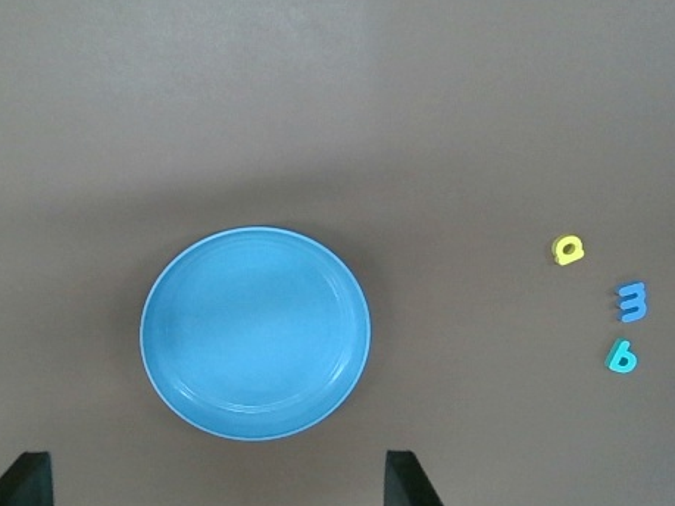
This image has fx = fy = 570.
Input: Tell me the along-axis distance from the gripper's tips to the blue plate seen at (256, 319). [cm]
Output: Approx. 34.3 centimeters.
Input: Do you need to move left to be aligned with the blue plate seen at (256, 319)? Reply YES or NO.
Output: NO
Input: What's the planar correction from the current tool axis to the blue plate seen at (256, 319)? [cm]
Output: 1.0 centimeters right, 3.1 centimeters down.
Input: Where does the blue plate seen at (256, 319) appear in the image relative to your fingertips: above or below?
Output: Above.
